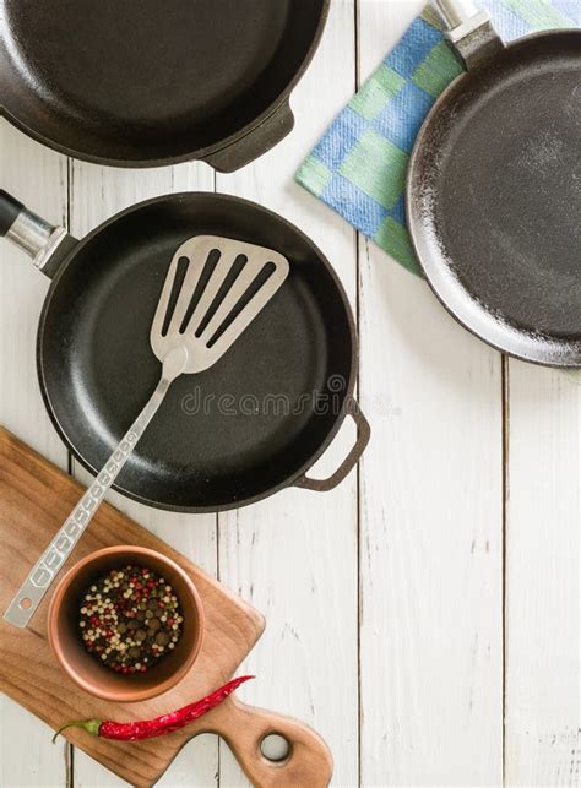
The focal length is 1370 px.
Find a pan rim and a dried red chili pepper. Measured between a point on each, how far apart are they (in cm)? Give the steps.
Pan rim: pixel (320, 260), depth ≈ 103.6 cm
Dried red chili pepper: pixel (158, 722), depth ≈ 102.6 cm
Offset in the image plane ≈ 36.9 cm
Depth offset = 103.6 - 102.6 = 1.0 cm
Straight-line distance = √(offset in the image plane² + depth offset²) = √(36.9² + 1.0²) = 36.9 cm
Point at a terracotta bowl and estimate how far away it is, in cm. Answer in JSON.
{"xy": [87, 662], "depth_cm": 101.8}
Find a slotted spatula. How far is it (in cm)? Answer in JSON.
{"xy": [180, 346], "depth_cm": 105.0}
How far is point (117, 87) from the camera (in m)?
1.044
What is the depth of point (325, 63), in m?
1.075
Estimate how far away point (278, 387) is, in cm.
107.3
